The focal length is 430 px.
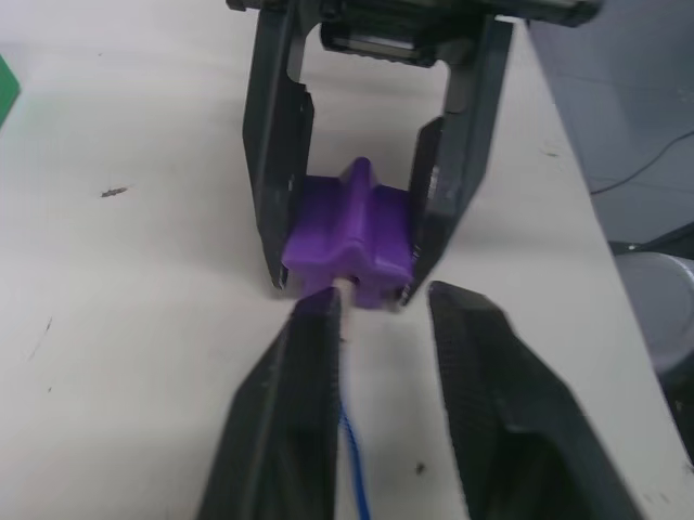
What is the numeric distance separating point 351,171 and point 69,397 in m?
0.088

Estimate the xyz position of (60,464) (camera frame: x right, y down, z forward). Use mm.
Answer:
(-63, 45, 93)

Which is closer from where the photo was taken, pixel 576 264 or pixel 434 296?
pixel 434 296

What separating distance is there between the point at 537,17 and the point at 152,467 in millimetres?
130

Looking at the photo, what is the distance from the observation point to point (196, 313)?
0.111 m

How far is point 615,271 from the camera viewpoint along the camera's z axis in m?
0.136

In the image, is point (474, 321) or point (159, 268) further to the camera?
point (159, 268)

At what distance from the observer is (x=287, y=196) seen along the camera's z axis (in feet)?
0.330

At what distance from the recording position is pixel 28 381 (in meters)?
0.100

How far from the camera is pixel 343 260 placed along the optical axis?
10.0cm

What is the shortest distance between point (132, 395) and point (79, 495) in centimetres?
2.2

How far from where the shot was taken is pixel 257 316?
11.1cm

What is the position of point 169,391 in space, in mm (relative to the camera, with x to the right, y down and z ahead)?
(-43, 32, 102)

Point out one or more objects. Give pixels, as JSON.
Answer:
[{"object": "blue lace", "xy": [354, 466]}]

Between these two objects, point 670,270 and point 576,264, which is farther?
point 670,270

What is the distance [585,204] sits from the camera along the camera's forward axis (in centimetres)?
15.0

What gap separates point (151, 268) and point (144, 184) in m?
0.030

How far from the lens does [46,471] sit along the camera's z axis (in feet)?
0.301
